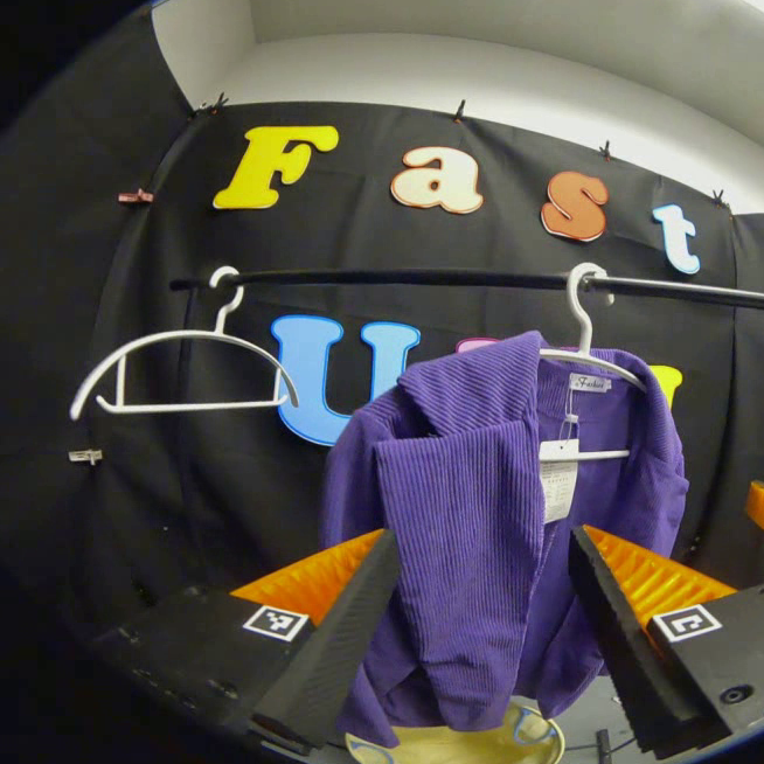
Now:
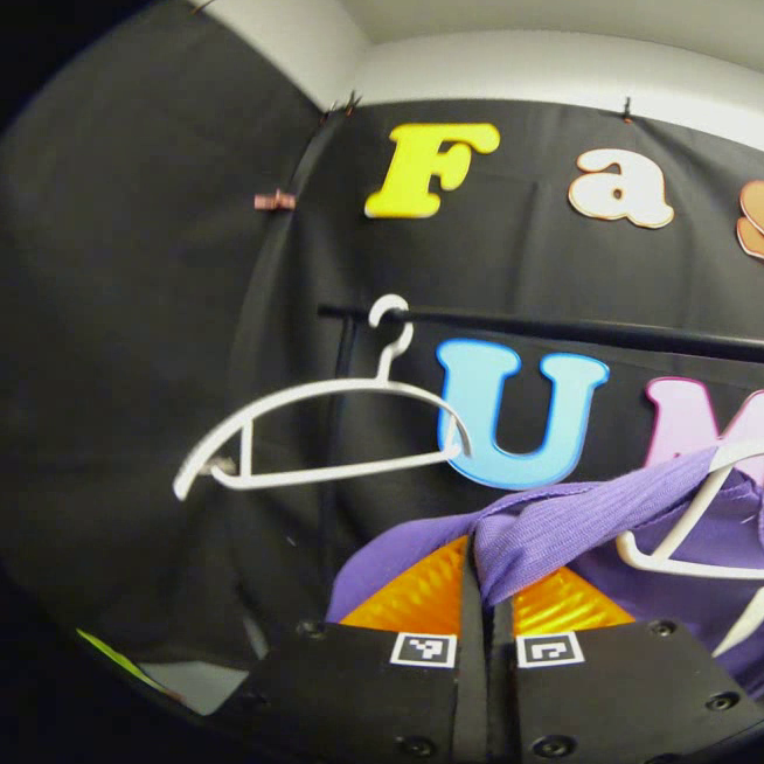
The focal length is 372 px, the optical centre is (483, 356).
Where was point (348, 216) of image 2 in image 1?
[198, 209]
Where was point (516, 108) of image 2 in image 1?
[360, 110]
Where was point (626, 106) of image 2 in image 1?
[459, 108]
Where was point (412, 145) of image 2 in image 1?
[262, 144]
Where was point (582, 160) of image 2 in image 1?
[408, 157]
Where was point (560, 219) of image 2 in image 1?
[381, 208]
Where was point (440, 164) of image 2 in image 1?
[284, 161]
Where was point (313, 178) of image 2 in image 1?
[172, 174]
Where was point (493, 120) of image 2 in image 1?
[336, 122]
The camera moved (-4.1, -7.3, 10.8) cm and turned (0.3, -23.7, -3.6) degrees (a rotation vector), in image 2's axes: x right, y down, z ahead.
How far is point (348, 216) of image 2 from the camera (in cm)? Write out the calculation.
Same point in image 1: (198, 209)
Lens distortion: too large to triangulate
Depth ≈ 82.6 cm
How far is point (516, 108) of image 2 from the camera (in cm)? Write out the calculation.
Same point in image 1: (360, 110)
Lens distortion: too large to triangulate
Depth ≈ 83.0 cm
